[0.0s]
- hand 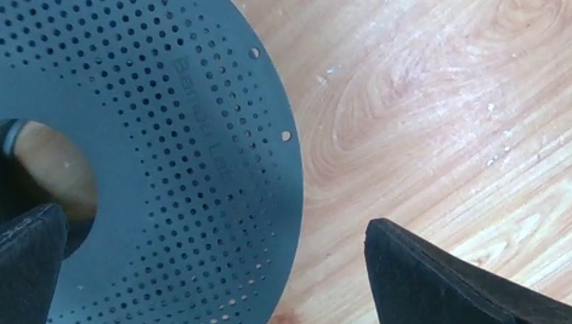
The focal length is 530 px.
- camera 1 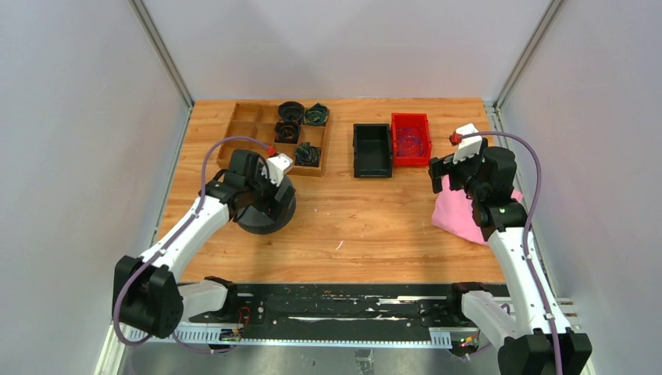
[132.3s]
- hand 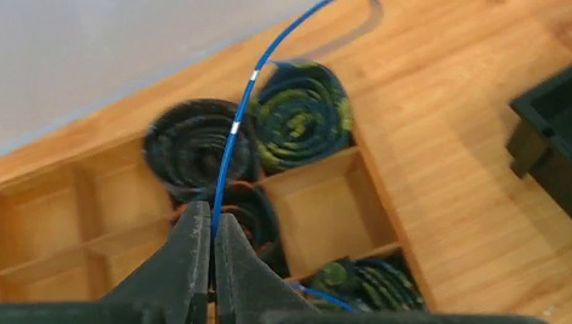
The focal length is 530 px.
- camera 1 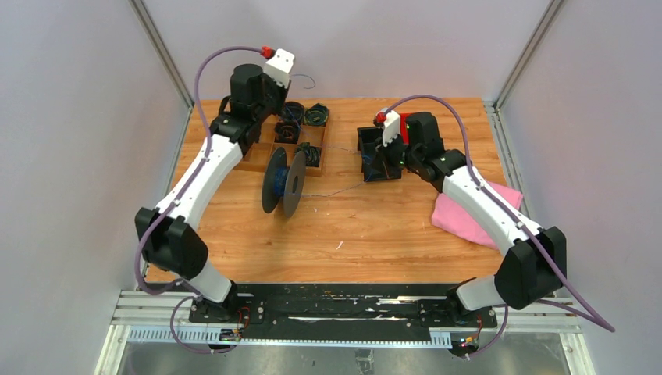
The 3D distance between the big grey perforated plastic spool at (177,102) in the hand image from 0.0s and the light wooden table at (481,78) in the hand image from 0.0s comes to 6 inches.
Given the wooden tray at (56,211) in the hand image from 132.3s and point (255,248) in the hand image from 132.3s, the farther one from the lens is the wooden tray at (56,211) in the hand image from 132.3s.
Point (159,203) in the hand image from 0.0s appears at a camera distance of 7 inches.
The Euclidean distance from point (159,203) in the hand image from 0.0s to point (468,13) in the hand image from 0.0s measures 6 inches.
